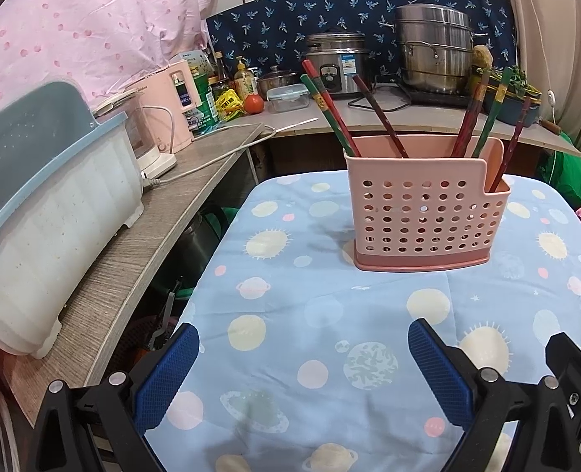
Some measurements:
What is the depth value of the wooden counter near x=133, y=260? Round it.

0.31 metres

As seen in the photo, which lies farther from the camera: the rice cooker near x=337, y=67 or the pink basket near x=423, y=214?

The rice cooker

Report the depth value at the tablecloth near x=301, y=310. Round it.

0.28 metres

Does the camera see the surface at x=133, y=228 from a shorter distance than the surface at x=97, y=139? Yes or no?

No

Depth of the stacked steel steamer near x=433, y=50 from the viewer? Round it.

0.55 metres

